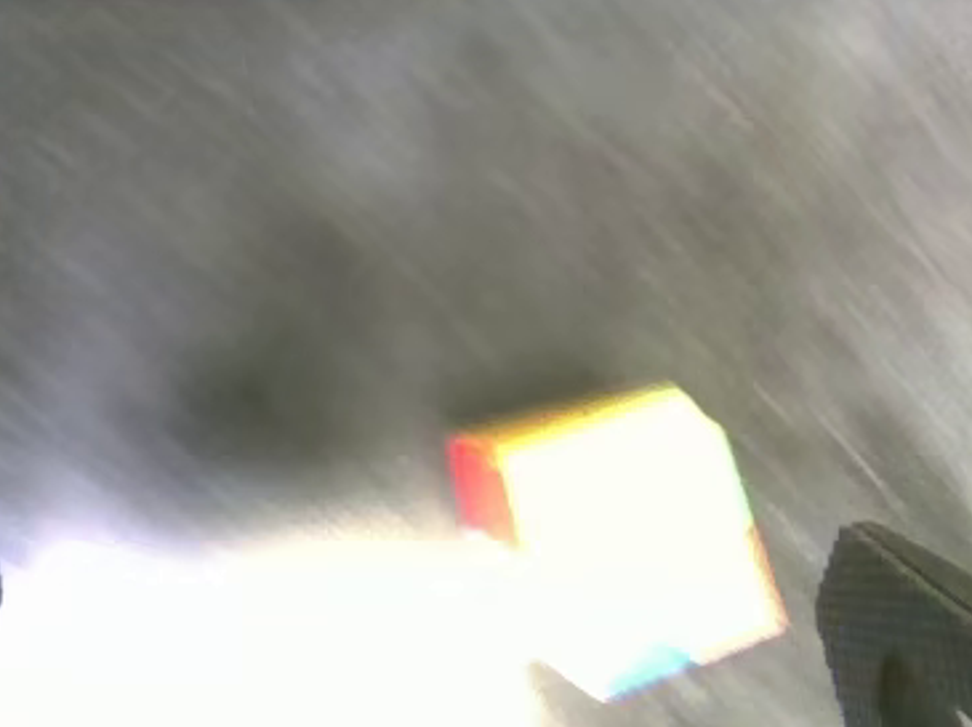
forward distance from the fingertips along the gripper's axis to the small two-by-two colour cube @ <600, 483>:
9.7 cm
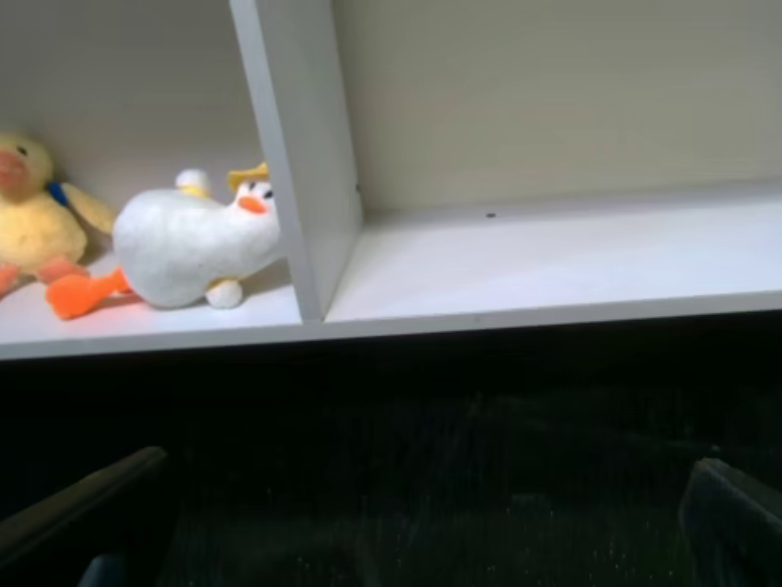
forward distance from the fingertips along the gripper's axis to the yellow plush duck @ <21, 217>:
30.3 cm
